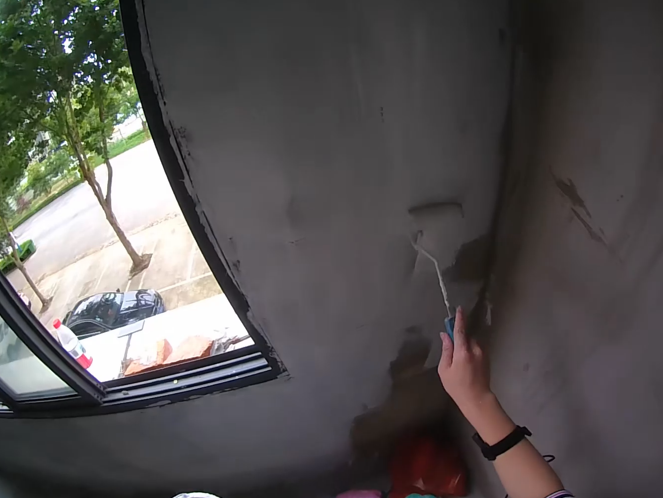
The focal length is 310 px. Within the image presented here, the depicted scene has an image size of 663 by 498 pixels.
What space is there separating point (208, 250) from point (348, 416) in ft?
2.728

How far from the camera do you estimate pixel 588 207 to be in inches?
12.93

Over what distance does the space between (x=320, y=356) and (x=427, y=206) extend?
422 mm

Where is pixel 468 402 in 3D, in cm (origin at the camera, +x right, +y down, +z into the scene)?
(20.3, 23.6, 38.8)

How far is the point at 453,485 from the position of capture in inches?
42.06

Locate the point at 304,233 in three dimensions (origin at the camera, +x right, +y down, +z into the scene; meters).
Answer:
(-0.043, -0.023, 0.474)

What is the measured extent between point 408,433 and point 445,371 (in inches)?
36.66

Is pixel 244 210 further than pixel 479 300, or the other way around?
pixel 479 300

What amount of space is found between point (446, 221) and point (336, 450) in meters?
1.138

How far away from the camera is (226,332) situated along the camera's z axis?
840mm

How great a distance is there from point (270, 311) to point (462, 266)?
0.418 meters

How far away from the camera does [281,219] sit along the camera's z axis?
449 millimetres

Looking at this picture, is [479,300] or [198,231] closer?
[198,231]

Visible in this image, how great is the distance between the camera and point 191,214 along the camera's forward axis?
398mm

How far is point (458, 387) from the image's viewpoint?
15.89 inches

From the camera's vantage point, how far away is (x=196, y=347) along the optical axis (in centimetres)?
74.3

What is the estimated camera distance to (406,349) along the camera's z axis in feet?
2.600

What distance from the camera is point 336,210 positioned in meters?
0.465

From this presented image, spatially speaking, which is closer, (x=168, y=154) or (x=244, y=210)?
(x=168, y=154)

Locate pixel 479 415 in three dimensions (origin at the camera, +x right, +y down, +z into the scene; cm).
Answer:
(21.9, 25.7, 37.3)

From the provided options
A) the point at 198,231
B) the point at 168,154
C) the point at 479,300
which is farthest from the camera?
the point at 479,300

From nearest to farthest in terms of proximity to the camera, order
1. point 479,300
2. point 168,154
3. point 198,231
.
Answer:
point 168,154 → point 198,231 → point 479,300

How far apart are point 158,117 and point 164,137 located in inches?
1.10
